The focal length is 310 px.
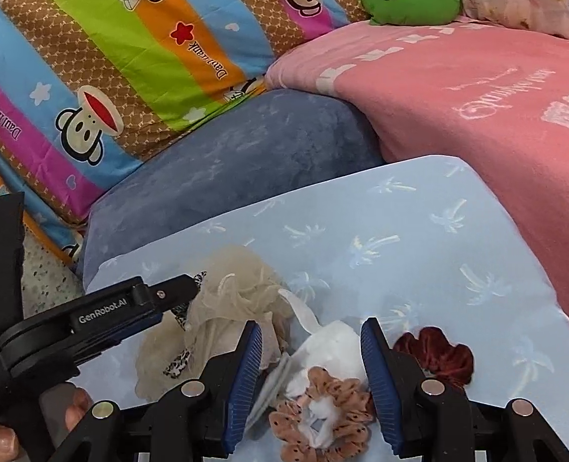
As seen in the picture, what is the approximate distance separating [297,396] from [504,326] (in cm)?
17.2

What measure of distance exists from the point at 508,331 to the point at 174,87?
35.19 inches

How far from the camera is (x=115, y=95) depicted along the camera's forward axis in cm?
69.4

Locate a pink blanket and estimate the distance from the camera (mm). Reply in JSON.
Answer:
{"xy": [558, 170], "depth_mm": 228}

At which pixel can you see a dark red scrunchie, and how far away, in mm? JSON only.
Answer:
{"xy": [439, 357], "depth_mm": 183}

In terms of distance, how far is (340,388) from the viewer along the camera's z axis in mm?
186

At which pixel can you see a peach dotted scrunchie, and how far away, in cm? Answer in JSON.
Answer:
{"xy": [322, 424], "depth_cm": 18.8}

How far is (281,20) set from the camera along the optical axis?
2.589 ft

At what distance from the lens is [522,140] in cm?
26.9

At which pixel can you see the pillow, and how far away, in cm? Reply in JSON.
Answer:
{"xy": [258, 140], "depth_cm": 64.0}

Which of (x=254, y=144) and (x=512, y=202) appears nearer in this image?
(x=512, y=202)

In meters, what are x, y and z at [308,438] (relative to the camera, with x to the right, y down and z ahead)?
(0.014, 0.146, 0.183)

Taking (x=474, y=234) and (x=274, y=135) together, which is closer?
(x=474, y=234)

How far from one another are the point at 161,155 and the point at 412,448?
92.0 centimetres

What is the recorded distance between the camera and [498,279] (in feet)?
0.723

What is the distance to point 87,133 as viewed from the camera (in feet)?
2.303

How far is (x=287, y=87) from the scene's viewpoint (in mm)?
826

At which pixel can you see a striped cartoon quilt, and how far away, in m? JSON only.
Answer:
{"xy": [110, 44], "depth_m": 0.598}

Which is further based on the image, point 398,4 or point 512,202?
point 398,4

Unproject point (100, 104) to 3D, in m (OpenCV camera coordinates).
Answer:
(-0.507, -0.352, 0.685)

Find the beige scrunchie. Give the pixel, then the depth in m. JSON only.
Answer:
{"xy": [234, 300], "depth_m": 0.235}

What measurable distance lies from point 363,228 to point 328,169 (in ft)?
1.162

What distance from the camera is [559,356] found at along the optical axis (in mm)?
150
